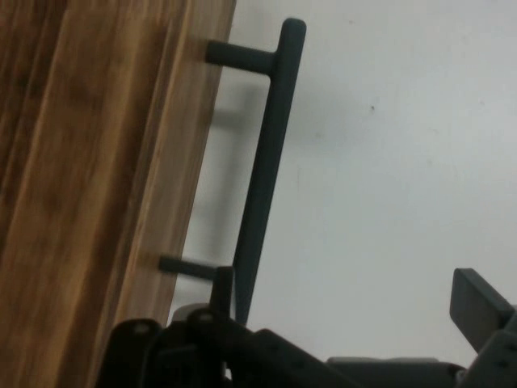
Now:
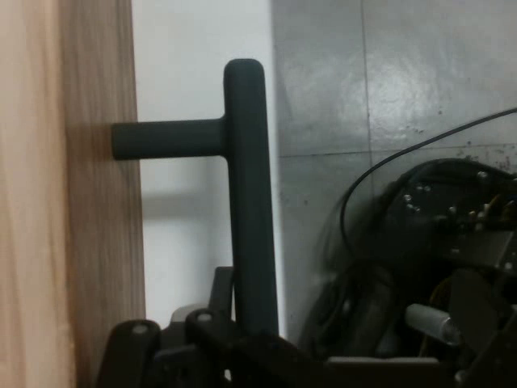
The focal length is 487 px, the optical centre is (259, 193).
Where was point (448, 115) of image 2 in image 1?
out of view
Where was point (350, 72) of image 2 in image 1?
out of view
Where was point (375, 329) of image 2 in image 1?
out of view
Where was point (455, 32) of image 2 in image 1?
out of view
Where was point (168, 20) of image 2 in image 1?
out of view
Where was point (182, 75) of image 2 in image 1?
out of view
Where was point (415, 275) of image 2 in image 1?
out of view
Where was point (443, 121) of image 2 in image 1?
out of view
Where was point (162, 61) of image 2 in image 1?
out of view
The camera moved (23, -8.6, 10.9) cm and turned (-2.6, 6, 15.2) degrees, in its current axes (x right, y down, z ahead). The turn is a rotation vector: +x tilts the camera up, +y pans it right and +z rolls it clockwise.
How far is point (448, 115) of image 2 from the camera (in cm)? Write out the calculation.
Same point in image 1: out of view, so can't triangulate
Depth by eye ≈ 95.0 cm
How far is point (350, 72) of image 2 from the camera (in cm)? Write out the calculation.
Same point in image 1: out of view, so can't triangulate
Depth by eye ≈ 94.5 cm
